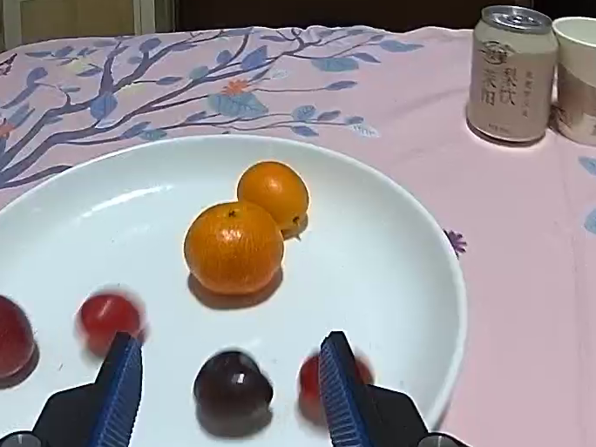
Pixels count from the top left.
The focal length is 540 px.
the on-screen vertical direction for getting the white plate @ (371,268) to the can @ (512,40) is up
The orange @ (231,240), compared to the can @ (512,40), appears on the left side in the image.
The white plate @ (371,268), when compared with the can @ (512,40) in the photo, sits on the left.
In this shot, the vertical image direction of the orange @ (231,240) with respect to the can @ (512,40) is down.
